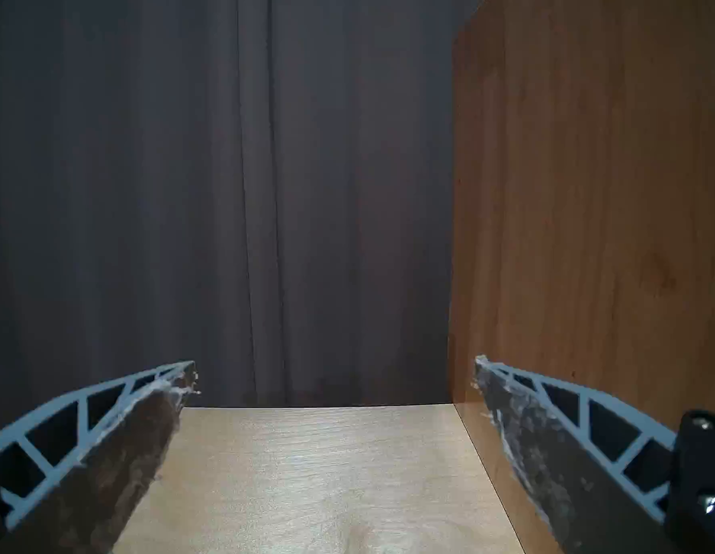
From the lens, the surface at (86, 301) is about 932 millimetres away.
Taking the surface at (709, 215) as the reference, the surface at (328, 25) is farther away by 721 millimetres.
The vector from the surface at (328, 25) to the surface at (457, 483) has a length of 918 millimetres.
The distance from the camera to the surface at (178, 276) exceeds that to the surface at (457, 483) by 608 millimetres.
